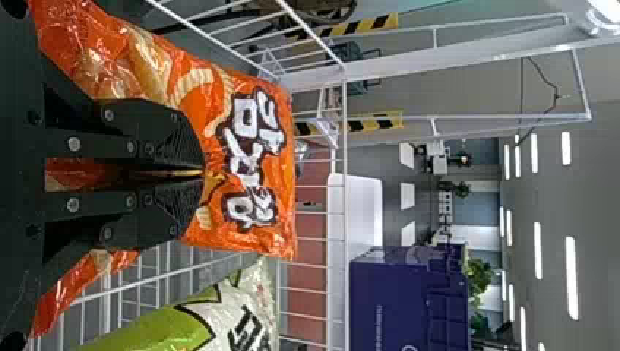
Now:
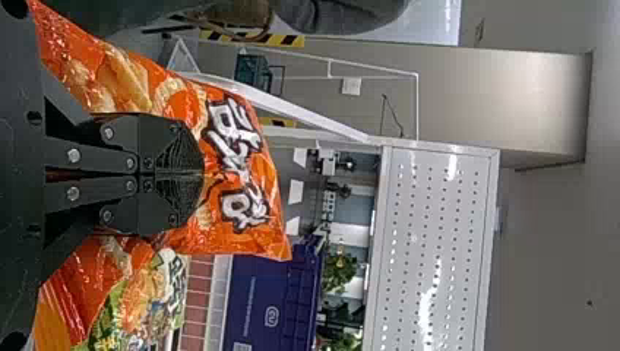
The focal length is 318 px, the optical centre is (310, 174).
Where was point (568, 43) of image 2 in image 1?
out of view
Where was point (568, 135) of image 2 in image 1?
out of view
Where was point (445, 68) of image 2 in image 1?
out of view
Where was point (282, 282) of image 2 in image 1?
[420, 313]
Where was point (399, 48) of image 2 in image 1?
out of view
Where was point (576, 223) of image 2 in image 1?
out of view
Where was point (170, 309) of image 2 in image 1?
out of view
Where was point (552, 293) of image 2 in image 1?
out of view
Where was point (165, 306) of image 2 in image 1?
out of view
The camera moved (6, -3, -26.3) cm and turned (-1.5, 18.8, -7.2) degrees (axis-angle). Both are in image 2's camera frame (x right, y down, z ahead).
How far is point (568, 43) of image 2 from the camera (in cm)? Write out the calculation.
Match in image 1: out of view, so can't triangulate
Depth by eye ≈ 232.5 cm
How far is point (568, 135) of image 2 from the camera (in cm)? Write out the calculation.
Match in image 1: out of view, so can't triangulate
Depth by eye ≈ 203.3 cm
